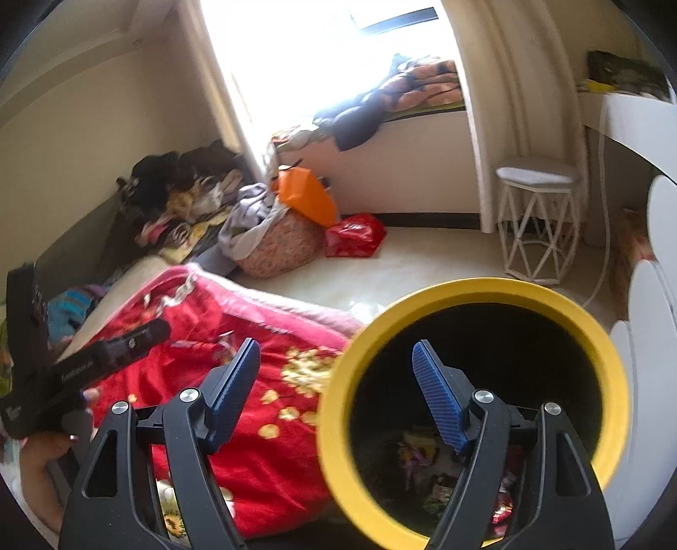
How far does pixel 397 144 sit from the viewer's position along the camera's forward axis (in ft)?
3.92

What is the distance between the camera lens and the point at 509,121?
724 millimetres

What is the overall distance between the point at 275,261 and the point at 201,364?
3.933 feet

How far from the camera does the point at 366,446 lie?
0.629 ft

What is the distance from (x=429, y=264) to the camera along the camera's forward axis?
1160mm

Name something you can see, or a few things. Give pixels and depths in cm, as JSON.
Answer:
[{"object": "blanket", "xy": [262, 444], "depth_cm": 19.3}, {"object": "yellow-rimmed black bin", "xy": [487, 288], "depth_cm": 23.8}]

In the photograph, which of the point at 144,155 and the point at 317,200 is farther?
the point at 144,155

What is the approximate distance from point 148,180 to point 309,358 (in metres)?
1.79

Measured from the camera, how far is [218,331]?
0.34 m

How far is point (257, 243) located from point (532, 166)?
4.501ft

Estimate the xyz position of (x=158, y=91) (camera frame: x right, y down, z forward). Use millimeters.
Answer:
(-1798, -1871, 1611)

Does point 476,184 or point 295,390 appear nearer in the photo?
point 295,390

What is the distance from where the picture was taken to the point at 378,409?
225 mm

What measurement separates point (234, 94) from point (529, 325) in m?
1.96

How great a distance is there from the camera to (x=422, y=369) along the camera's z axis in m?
0.10

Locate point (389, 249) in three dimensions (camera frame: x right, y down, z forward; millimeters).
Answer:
(278, -151, 1377)

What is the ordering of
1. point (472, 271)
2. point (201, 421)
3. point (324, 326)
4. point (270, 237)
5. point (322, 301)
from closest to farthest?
point (201, 421)
point (324, 326)
point (472, 271)
point (322, 301)
point (270, 237)

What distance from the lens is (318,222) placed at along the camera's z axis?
1.51 metres
